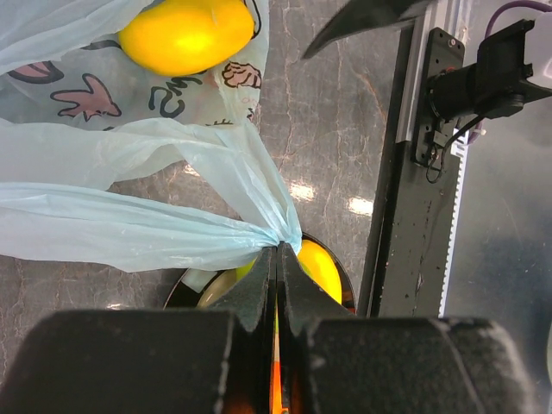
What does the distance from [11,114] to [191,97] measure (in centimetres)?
13.9

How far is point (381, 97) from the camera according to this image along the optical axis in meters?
0.443

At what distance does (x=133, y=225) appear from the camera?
0.159m

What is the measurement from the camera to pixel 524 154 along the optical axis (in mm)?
591

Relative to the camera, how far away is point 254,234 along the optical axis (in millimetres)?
155

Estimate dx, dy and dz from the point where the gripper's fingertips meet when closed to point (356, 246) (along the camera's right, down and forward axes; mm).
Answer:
(97, 29, 276)

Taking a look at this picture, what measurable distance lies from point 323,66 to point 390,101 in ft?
0.372

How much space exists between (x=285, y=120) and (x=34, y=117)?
231mm

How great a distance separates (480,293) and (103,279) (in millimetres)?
539

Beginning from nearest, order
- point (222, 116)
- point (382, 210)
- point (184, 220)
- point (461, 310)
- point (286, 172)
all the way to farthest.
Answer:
point (184, 220)
point (222, 116)
point (286, 172)
point (382, 210)
point (461, 310)

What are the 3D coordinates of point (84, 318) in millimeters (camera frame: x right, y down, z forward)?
(-19, 11, 33)

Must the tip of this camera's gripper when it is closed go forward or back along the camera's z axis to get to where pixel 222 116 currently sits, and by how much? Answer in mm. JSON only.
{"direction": "forward", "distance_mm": 147}

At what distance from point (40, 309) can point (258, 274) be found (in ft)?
0.870

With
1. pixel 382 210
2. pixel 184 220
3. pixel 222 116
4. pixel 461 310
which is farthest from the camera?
pixel 461 310

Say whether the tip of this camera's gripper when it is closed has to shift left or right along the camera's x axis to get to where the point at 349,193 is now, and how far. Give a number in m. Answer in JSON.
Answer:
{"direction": "right", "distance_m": 0.087}

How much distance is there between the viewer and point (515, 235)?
57.7 cm

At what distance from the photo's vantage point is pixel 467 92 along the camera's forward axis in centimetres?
41.5

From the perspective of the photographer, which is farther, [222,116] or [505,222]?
[505,222]

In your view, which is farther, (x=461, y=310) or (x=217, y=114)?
(x=461, y=310)

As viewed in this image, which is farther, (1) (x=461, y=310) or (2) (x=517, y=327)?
(2) (x=517, y=327)

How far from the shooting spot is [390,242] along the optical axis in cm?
45.0

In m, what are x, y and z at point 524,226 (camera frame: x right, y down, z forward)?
(0.431, 0.032, 0.591)

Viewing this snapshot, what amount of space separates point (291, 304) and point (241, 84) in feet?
0.870

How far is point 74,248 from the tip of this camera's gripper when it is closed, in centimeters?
10.3

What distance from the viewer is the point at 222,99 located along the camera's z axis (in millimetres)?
306

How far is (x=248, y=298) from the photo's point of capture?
8.6cm

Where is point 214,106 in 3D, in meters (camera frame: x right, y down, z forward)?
(-0.060, -0.092, 0.304)
